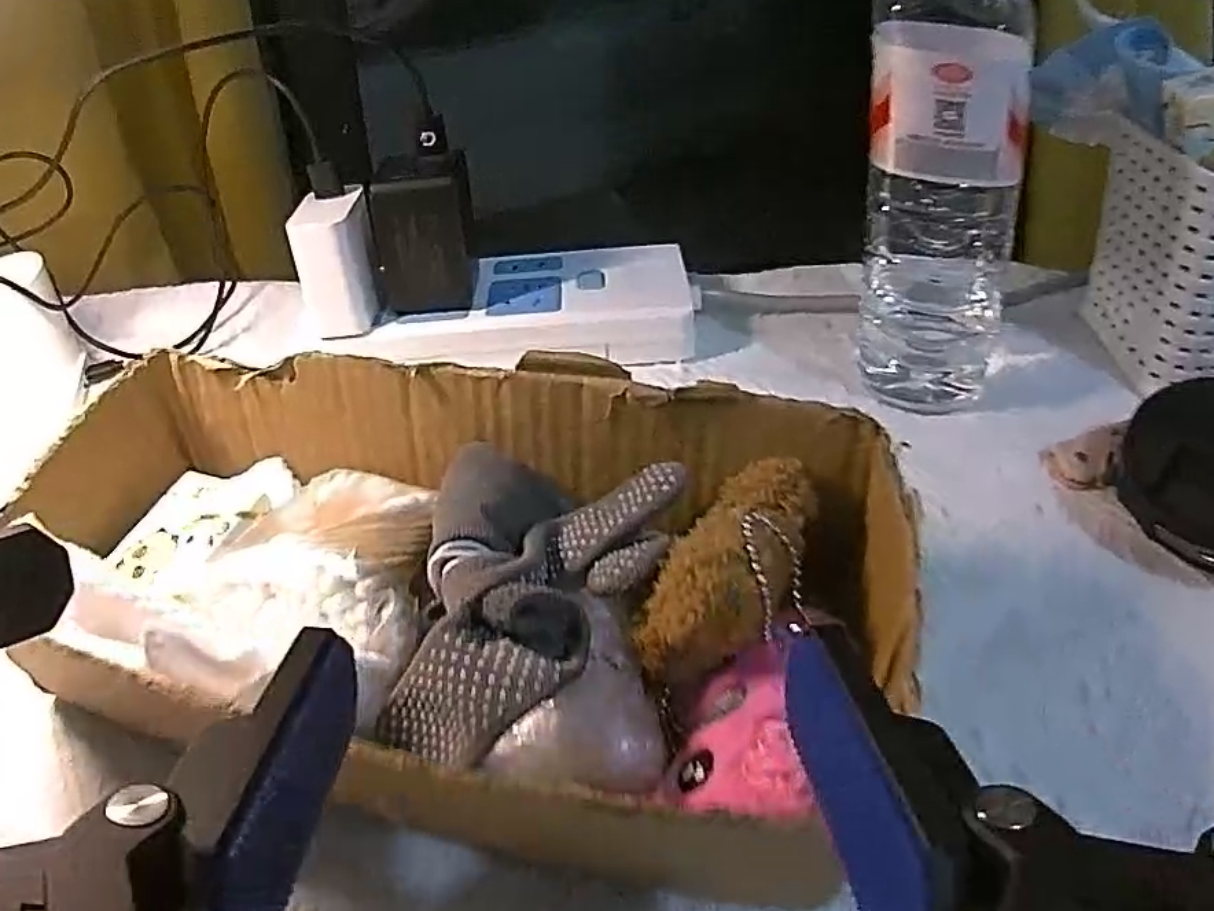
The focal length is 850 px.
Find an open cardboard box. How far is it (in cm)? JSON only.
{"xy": [584, 825], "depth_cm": 15.6}
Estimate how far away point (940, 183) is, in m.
0.27
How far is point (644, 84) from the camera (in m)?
0.80
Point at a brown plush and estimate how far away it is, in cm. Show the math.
Location: (735, 550)
Endpoints: (674, 542), (773, 618)
Span in the image = √((773 − 674)² + (618 − 542)²) = 125 px
True span ≈ 3.1 cm
Distance = focal length × true span ÷ span in the image = 850 × 3.1 ÷ 125 = 21.1 cm
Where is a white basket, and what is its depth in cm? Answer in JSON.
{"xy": [1202, 261], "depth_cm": 27.4}
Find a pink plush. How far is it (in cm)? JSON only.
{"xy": [742, 742], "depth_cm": 18.1}
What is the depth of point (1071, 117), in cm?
36.6
